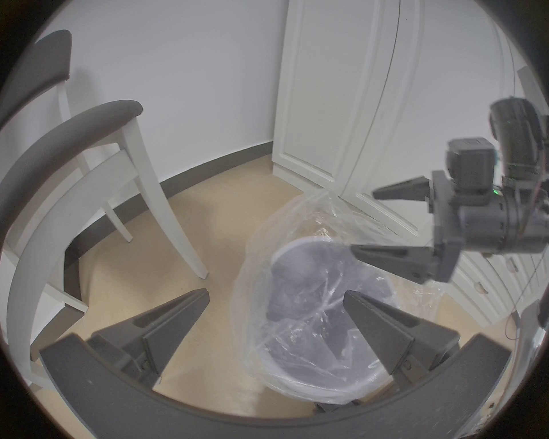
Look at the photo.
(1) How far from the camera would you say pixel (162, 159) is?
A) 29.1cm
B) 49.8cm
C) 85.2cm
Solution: B
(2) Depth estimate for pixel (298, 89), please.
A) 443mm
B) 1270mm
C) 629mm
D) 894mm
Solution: A
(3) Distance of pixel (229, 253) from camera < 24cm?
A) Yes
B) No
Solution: B
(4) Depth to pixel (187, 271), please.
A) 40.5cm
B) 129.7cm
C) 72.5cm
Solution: A
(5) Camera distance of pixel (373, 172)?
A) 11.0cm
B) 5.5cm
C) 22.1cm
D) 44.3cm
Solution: D
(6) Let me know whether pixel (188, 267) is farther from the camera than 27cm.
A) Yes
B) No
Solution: A
